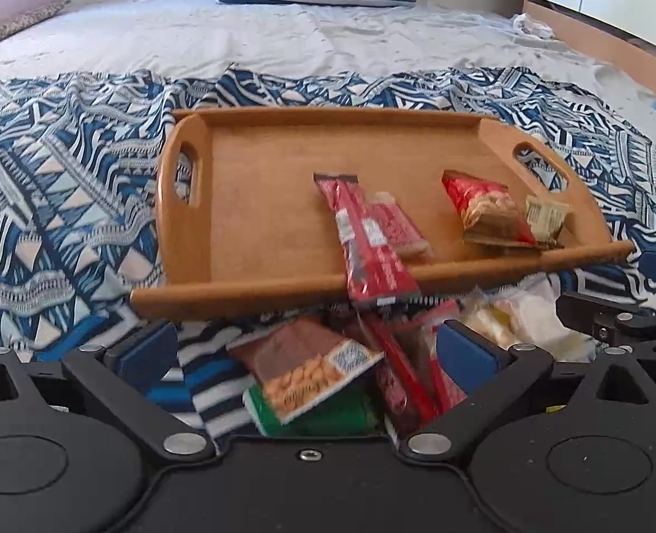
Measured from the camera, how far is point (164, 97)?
0.407 m

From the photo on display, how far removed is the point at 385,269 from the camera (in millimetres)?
227

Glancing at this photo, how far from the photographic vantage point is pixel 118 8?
1.043 m

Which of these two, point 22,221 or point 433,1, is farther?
point 433,1

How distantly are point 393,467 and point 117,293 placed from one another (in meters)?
0.222

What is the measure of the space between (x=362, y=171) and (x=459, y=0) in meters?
1.621

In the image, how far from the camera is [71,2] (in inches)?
46.03

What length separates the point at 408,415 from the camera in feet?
0.572

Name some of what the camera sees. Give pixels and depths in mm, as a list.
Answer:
- wooden tray [257, 217]: 297 mm
- green packet [313, 415]: 173 mm
- red nut bag [486, 211]: 269 mm
- long red bar [360, 239]: 248 mm
- brown nut packet [307, 367]: 188 mm

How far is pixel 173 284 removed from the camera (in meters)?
0.221

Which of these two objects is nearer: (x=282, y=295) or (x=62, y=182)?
(x=282, y=295)

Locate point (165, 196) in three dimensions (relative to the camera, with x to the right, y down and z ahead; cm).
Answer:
(-10.4, -4.3, 25.1)

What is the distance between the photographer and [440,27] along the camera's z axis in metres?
0.963

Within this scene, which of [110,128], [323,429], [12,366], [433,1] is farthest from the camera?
[433,1]

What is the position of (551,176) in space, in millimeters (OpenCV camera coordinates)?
(234, -88, 384)

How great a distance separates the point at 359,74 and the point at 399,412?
50.0 centimetres

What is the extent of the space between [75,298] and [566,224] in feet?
1.277

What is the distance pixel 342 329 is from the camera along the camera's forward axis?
213mm
